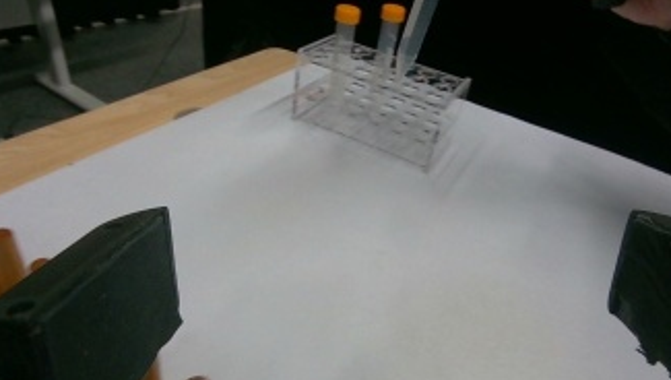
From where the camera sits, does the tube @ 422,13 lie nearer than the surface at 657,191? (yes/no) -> Yes
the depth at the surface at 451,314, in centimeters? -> I'd estimate 29.1 centimeters.
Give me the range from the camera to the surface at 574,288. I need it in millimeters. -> 326 millimeters from the camera.
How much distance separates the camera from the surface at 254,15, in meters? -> Roughly 1.508 meters.
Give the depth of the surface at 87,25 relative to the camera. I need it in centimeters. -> That's 217.7 centimeters.
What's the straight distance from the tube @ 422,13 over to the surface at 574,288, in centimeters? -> Around 22.7 centimeters, point to point.
